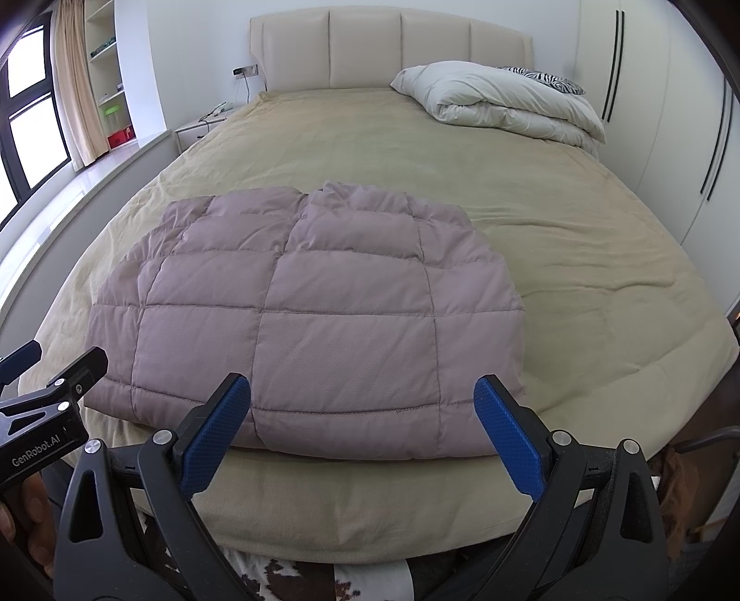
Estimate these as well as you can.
Can you tell how far the jacket at (324, 315) is from the camera, in centimetres? Number only.
Answer: 23.3
I need to know which of pixel (197, 352) and the duvet at (500, 104) is farther from the camera.
Answer: duvet at (500, 104)
depth check: pixel (434, 399) vs pixel (129, 295), which is farther
Answer: pixel (129, 295)
Find the distance between the duvet at (500, 104) and pixel (385, 528). In centimetres, please. Number only.
Answer: 118.1
Tell me how far into the scene pixel (197, 260) sits, measured from the camera. In centimetres, please. Number only.
Answer: 27.1
depth check: pixel (498, 79) beyond pixel (385, 528)?
Answer: Yep
Work out how far pixel (383, 471) is from the camera's viewpoint. In centimetres, please. Number only.
Answer: 21.1
